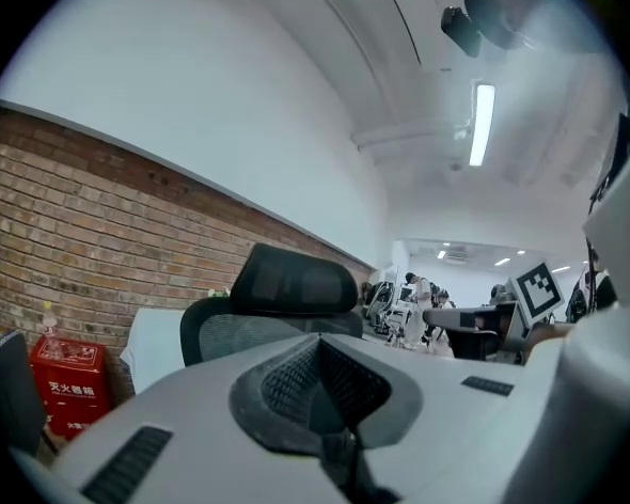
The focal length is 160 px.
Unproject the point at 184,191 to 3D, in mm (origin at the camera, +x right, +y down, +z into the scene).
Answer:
(-651, -306, 650)

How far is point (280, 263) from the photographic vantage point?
0.376 meters

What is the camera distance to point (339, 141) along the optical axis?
1457 mm

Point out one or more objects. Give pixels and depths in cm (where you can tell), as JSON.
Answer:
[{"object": "chair", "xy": [293, 284], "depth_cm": 38.6}, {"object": "dark strap", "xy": [341, 459]}]

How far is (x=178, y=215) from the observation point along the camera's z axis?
645mm

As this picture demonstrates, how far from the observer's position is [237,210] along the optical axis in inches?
35.31

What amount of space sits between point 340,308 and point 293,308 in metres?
0.149

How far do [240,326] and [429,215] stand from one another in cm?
330.5

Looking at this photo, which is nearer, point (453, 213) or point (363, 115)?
point (363, 115)

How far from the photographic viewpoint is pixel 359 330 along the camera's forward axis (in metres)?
0.492

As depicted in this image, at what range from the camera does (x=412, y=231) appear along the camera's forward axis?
106.83 inches

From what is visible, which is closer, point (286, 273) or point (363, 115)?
point (286, 273)

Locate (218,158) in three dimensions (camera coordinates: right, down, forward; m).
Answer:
(-0.465, -0.455, 0.651)

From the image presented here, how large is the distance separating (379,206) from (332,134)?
154.6cm

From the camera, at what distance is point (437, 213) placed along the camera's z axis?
8.174ft

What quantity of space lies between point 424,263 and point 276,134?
7.059 m

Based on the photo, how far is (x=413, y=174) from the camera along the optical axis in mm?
2397

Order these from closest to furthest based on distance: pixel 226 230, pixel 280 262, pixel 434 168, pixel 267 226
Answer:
pixel 280 262 < pixel 226 230 < pixel 267 226 < pixel 434 168
